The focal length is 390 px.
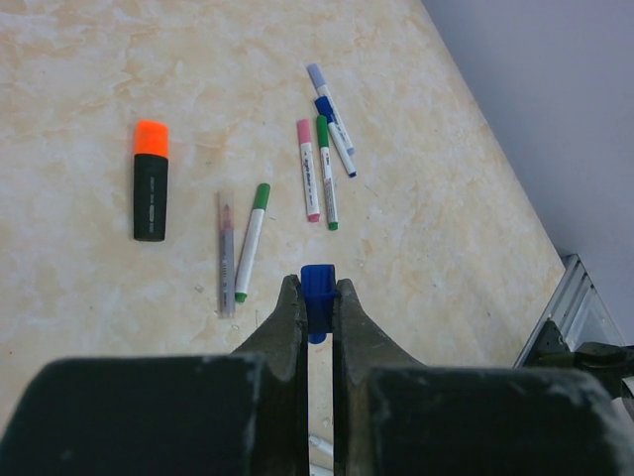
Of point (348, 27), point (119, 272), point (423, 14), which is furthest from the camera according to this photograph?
point (423, 14)

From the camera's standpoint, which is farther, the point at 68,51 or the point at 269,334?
the point at 68,51

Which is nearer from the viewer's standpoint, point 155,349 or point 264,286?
point 155,349

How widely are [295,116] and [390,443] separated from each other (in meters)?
0.45

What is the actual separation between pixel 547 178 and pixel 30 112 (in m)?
0.80

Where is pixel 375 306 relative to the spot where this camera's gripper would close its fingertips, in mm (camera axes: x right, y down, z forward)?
(61, 60, 298)

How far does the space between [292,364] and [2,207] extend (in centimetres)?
30.3

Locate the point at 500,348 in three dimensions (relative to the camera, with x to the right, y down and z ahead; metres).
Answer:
(0.260, 0.160, 0.560)

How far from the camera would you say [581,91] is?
647mm

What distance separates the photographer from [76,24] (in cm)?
33.7

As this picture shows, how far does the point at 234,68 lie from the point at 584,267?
762mm

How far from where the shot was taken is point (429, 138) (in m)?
0.60

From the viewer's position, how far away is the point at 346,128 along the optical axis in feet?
1.63

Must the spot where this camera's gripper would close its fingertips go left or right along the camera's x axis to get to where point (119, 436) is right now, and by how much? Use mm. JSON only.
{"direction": "left", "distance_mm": 17}

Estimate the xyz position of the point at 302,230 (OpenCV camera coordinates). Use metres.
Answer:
(-0.021, -0.009, 0.416)

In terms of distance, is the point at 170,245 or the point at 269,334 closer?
the point at 269,334

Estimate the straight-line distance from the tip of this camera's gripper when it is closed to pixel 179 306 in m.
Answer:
0.22

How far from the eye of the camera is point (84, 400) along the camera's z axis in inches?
1.28

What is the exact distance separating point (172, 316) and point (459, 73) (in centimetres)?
65.4

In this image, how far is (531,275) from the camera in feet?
2.18

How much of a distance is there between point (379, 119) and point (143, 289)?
38.2 cm

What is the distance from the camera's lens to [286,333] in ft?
0.30

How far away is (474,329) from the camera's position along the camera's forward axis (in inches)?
21.15

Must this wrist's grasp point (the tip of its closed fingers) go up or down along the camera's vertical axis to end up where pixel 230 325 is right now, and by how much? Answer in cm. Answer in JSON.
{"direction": "down", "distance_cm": 5.8}

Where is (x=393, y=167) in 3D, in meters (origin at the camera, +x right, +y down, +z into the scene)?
(0.098, -0.098, 0.530)

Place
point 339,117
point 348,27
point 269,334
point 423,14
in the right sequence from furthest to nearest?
point 423,14, point 348,27, point 339,117, point 269,334

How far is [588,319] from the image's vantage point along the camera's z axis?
2.410 ft
